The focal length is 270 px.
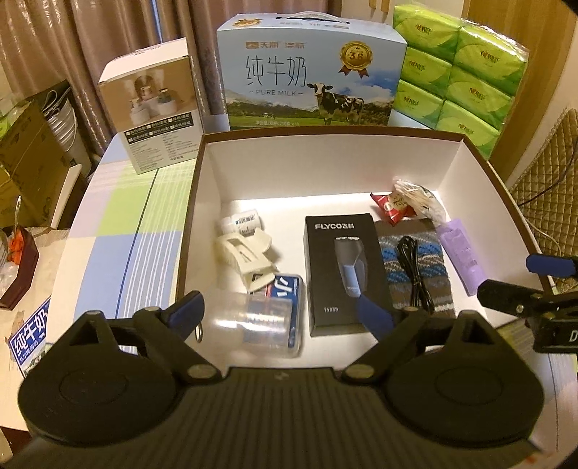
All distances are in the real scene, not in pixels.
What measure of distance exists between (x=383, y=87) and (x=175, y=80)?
30.0 cm

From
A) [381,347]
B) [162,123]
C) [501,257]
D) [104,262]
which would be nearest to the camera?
[381,347]

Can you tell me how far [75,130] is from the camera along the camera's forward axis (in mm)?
968

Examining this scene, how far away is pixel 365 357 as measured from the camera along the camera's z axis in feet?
0.217

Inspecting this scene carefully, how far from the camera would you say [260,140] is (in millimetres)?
290

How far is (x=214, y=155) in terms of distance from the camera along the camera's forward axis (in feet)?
0.981

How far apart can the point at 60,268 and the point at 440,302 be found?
0.520 metres

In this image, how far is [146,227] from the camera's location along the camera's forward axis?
1.140 ft

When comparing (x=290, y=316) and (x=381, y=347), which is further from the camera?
(x=290, y=316)

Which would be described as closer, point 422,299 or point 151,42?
point 422,299

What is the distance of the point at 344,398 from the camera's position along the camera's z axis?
0.051 m

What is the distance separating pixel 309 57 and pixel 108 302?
0.427 metres

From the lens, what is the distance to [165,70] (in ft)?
0.944

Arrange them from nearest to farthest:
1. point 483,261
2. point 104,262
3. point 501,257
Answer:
point 501,257
point 483,261
point 104,262

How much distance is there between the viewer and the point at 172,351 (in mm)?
68

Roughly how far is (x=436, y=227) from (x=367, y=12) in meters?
0.855

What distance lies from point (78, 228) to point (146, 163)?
0.523 feet

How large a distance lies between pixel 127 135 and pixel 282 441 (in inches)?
16.73

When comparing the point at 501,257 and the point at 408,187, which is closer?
the point at 501,257

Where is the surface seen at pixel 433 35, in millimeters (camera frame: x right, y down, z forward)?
(272, -348, 329)

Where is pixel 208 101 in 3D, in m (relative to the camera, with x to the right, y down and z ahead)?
(-0.388, -0.681, 1.280)

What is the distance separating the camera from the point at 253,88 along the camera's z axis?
37.7cm

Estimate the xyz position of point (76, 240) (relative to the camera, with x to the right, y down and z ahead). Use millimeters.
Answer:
(-323, 16, 333)
